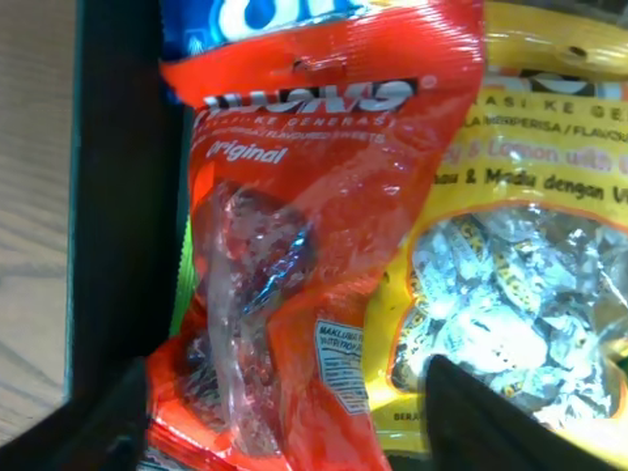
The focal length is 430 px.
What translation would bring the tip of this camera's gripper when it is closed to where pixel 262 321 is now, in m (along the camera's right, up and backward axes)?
(-0.007, 0.009, -0.030)

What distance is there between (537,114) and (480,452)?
0.097 meters

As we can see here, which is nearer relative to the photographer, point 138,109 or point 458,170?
point 458,170

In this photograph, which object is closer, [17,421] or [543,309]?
[543,309]

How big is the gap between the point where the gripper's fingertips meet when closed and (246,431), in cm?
4.1

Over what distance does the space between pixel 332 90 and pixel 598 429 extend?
137 mm

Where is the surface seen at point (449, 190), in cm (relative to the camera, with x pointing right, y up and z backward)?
(4.0, 1.3, -12.9)

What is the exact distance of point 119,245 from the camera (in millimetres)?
146

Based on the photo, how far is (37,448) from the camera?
0.188 ft

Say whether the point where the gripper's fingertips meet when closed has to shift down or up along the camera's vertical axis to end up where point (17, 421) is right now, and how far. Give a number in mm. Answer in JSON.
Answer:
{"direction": "down", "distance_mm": 72}

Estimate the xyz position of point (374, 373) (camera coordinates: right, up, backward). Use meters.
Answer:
(0.020, -0.046, -0.143)

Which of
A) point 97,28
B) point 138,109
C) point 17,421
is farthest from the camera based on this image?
point 17,421

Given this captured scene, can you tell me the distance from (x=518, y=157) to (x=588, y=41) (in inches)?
1.45

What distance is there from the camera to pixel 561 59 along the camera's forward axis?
0.126 metres

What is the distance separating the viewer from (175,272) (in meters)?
0.182

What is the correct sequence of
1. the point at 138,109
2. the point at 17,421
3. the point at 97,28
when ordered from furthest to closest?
the point at 17,421 > the point at 138,109 > the point at 97,28

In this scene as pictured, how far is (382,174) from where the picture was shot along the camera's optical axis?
123mm

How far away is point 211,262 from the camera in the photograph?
13.3cm

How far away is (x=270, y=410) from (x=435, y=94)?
104 millimetres

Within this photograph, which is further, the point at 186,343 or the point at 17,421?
the point at 17,421

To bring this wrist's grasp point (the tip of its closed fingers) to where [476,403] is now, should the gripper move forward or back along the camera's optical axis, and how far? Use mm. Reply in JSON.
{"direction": "back", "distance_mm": 19}

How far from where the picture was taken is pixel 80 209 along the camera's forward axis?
4.99 inches

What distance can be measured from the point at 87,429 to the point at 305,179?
0.272ft

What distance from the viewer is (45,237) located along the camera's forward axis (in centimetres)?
20.8

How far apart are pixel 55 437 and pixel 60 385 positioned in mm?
196

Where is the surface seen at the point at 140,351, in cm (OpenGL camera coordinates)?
(-7.0, -4.6, -16.5)

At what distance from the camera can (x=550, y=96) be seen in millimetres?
126
